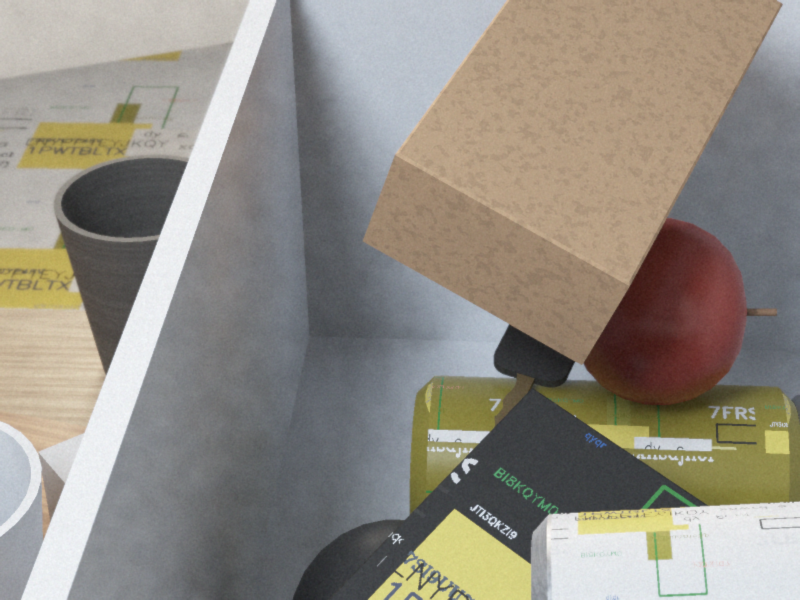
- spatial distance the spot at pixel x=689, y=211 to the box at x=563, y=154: 190 millimeters
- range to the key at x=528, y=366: 583 millimeters
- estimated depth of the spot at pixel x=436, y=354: 711 millimeters
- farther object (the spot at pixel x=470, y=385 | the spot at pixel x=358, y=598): the spot at pixel x=470, y=385
